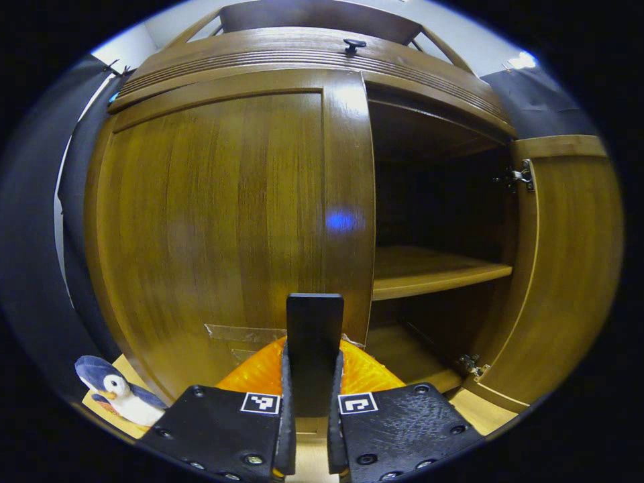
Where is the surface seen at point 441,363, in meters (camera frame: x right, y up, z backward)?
(0.266, -0.301, -0.343)

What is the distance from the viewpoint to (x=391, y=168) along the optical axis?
493mm

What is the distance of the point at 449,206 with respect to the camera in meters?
0.37

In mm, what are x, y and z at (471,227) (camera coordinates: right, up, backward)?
(263, 28, -310)

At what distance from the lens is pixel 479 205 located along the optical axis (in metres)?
0.28

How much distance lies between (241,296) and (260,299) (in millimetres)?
13

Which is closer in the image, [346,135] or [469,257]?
[346,135]

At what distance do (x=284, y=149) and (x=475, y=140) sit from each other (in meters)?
0.28

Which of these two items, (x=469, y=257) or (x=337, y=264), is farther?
(x=469, y=257)

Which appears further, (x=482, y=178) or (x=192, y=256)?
(x=482, y=178)

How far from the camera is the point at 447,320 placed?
367mm

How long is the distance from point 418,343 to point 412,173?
48.8 centimetres

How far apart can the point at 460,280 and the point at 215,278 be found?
23.6 cm

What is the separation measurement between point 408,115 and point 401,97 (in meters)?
0.03

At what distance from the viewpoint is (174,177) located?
11.4cm

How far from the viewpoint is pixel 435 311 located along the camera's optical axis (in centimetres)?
41.5

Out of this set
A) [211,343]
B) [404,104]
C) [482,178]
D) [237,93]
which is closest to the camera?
[237,93]

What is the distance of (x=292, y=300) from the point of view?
9.6 centimetres

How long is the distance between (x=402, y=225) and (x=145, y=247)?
52.7 centimetres

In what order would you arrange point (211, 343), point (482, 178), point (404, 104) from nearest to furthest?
point (211, 343), point (404, 104), point (482, 178)

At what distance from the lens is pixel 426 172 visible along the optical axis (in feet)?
1.42

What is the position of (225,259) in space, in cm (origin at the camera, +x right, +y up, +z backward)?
(-6.1, -1.3, -12.6)

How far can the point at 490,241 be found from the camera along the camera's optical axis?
0.27 metres
